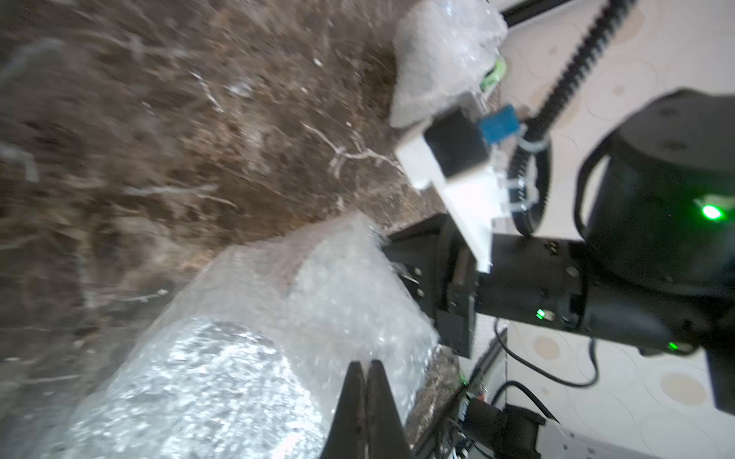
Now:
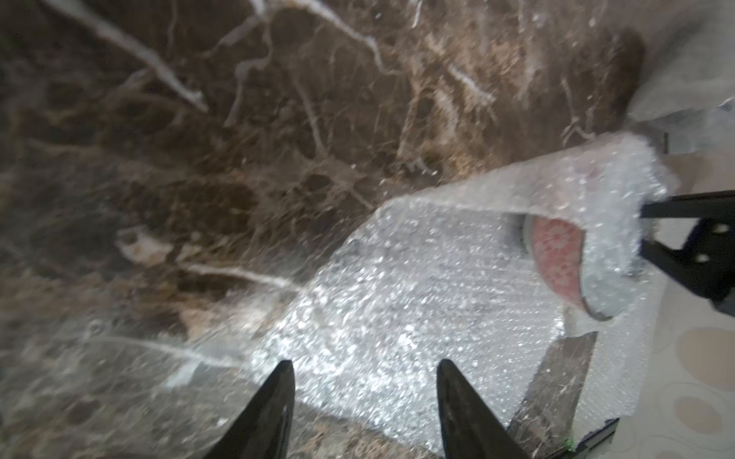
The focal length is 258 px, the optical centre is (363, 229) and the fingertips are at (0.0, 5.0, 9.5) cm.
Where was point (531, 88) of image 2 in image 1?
[266, 152]
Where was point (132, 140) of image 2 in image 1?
out of view
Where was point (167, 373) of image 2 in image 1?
out of view
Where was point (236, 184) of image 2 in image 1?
out of view
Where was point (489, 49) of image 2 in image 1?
[179, 146]
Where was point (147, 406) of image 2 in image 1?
out of view
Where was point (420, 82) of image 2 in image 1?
[81, 227]
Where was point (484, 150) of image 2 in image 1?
[227, 235]
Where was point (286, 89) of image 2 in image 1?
out of view
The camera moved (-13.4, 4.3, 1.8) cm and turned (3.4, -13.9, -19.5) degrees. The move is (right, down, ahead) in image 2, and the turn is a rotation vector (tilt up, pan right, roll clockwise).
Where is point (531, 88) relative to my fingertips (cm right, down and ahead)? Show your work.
In image 1: (266, 152)
Lens distortion: small
Without the rotation = (266, 152) rotated by (-3.4, 13.9, 19.5) degrees = (359, 155)
Shift in x = 359 − 531 = -172 px
Pixels from centre = 359 − 363 = -4 px
Depth = (focal length × move right − pixels from centre × move ahead) / shift = (258 × (-13.4) − (-4) × 1.8) / (-172) = (-3457.2 − (-7.2)) / (-172) = -3450 / (-172) = 20.1 cm
Right of the camera ≈ 13.2 cm
Down from the camera ≈ -10.3 cm
Offset = (right, down, depth) − fingertips = (13.2, -10.3, 20.1) − (0.0, 5.0, 9.5) = (13.2, -15.3, 10.6) cm
Between the fingers? no
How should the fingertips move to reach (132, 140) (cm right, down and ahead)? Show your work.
In image 1: out of view, so can't triangulate
Estimated depth ≈ 9.1 cm
Right of the camera = (x − centre x) × depth / focal length = (132 − 363) × 9.1 / 258 = -8.1 cm
Down from the camera = (y − centre y) × depth / focal length = (140 − 229) × 9.1 / 258 = -3.1 cm
Offset = (right, down, depth) − fingertips = (-8.1, -3.1, 9.1) − (0.0, 5.0, 9.5) = (-8.1, -8.1, -0.4) cm
Between the fingers? no
